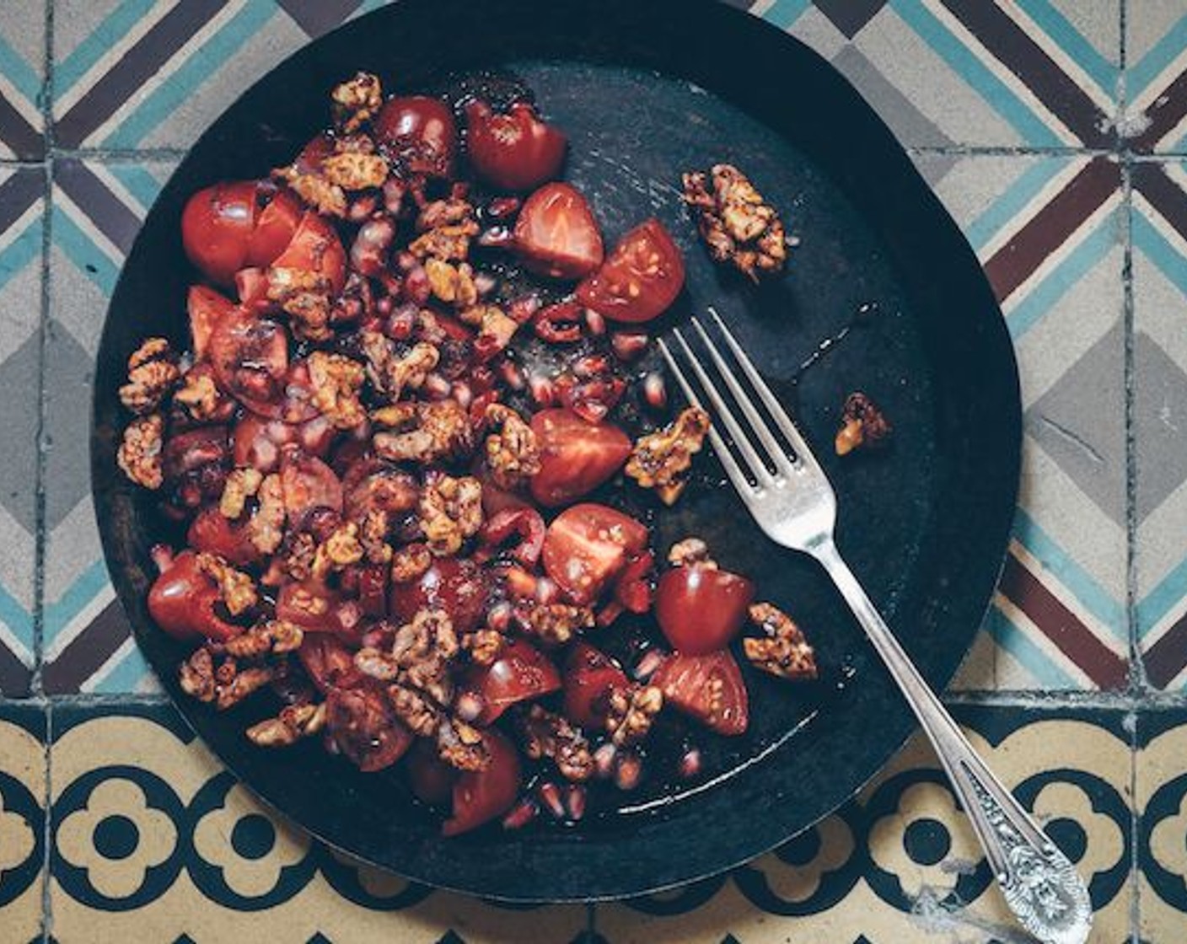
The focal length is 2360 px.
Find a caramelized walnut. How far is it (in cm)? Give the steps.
Position in the image: (736, 221)
Edge pixels: (700, 174), (776, 272)
Size in pixels = sqrt((776 - 700)^2 + (272 - 174)^2) = 124 px
Real size: about 3.4 cm
Distance = focal length * real size / size in pixels = 2360 * 3.4 / 124 = 64.7 cm
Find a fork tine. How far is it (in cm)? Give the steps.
Position in the image: (767, 397)
Edge pixels: (709, 307), (817, 469)
Size in pixels = sqrt((817 - 709)^2 + (469 - 307)^2) = 195 px
Real size: about 5.3 cm
Distance = focal length * real size / size in pixels = 2360 * 5.3 / 195 = 64.1 cm
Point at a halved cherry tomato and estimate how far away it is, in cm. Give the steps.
Position in the image: (238, 227)
Edge pixels: (185, 249), (298, 202)
Size in pixels = sqrt((298 - 185)^2 + (249 - 202)^2) = 122 px
Real size: about 3.2 cm
Distance = focal length * real size / size in pixels = 2360 * 3.2 / 122 = 61.9 cm
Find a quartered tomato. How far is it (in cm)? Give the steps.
Position in the image: (636, 276)
Edge pixels: (598, 313), (674, 243)
Size in pixels = sqrt((674 - 598)^2 + (313 - 243)^2) = 103 px
Real size: about 2.8 cm
Distance = focal length * real size / size in pixels = 2360 * 2.8 / 103 = 64.2 cm
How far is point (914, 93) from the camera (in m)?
0.673
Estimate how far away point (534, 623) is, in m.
0.620
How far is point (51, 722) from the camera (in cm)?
66.9
